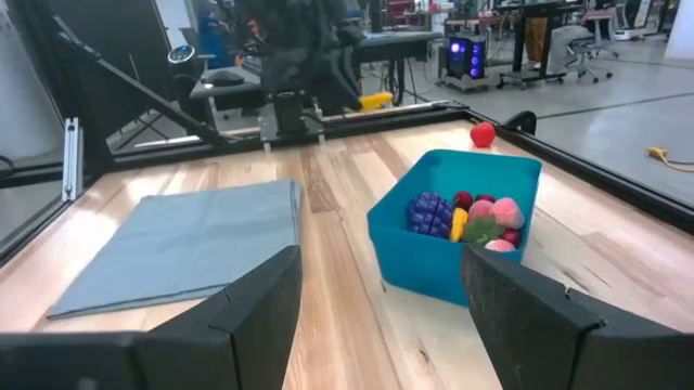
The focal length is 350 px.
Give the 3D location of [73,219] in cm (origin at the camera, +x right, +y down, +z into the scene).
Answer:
(-39.2, 3.3, 49.5)

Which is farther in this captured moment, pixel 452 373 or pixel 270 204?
pixel 270 204

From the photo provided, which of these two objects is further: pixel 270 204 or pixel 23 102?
pixel 23 102

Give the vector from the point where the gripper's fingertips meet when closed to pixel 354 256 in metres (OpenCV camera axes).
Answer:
(-0.004, 0.044, 0.257)

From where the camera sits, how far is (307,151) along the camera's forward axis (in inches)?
26.17

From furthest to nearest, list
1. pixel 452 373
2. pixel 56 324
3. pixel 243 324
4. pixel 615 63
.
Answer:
pixel 615 63 > pixel 56 324 > pixel 452 373 > pixel 243 324

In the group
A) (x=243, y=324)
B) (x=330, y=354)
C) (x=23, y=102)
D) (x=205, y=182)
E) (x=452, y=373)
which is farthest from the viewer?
(x=23, y=102)

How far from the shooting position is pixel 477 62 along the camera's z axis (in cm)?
420.6

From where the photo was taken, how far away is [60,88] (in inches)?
22.75

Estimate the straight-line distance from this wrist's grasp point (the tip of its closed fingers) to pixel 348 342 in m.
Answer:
0.187

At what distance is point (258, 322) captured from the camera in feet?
0.228

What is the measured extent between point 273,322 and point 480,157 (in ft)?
1.234

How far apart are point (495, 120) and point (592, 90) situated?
14.222 feet

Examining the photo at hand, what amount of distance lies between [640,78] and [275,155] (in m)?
5.397

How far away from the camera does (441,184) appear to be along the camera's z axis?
1.431ft

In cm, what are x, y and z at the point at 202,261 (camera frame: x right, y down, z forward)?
(-15.6, 7.0, 37.4)

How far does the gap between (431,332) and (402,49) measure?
40.95 inches

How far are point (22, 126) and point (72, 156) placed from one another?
355.5 cm

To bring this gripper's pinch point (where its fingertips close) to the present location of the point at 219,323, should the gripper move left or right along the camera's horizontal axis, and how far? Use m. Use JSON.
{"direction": "left", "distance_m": 0.033}

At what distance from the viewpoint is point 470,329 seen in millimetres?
270

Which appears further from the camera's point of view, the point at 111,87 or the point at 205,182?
the point at 111,87

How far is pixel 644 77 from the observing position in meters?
4.308

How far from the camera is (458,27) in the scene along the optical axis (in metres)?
5.027

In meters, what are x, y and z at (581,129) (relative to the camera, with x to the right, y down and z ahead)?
(2.027, -0.580, 3.012)

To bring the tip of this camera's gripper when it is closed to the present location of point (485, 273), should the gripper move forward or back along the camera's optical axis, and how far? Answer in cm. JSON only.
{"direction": "back", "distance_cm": 1.9}

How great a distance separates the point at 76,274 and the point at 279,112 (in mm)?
427

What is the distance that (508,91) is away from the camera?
426.3 centimetres
